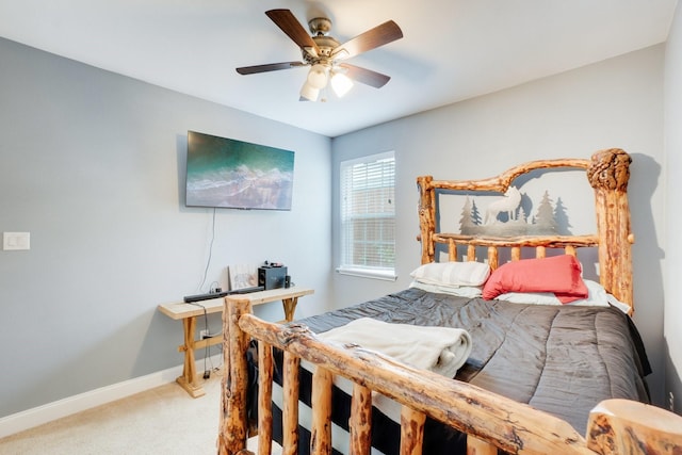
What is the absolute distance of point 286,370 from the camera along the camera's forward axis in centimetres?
113

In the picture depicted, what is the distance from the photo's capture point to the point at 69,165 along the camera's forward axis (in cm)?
230

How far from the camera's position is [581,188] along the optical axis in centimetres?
239

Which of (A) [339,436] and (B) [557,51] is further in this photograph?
(B) [557,51]

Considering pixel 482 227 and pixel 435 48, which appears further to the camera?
pixel 482 227

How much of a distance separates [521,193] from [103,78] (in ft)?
11.3

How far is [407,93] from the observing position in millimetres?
2818

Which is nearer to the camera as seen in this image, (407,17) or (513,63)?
(407,17)

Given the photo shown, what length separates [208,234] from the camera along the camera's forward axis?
119 inches

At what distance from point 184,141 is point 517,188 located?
2.93 meters

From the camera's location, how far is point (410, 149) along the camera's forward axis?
11.1 feet

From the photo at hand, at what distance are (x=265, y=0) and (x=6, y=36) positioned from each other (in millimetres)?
1773

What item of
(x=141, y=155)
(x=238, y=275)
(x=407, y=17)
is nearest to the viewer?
(x=407, y=17)

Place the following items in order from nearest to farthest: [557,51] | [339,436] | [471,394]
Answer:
1. [471,394]
2. [339,436]
3. [557,51]

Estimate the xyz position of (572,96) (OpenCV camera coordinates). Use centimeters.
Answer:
(177, -100, 242)

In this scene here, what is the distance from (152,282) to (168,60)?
1754mm

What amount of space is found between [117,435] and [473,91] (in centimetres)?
368

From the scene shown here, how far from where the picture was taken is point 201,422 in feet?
7.06

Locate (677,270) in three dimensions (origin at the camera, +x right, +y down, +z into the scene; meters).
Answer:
(1.82, 0.23, 1.72)

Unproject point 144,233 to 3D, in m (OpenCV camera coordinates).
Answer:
(-1.64, 0.05, 2.65)

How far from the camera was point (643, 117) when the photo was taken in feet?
7.06

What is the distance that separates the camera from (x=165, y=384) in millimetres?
2699

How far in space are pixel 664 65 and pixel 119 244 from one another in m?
4.07
